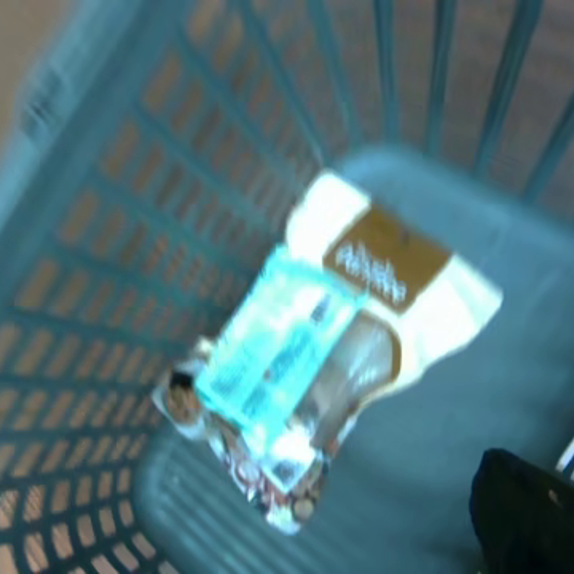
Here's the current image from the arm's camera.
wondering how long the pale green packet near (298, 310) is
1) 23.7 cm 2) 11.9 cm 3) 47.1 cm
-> 2
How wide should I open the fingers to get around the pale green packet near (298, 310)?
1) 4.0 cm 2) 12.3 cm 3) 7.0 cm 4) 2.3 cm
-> 3
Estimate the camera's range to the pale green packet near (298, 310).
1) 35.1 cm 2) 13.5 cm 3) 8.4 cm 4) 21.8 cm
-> 1
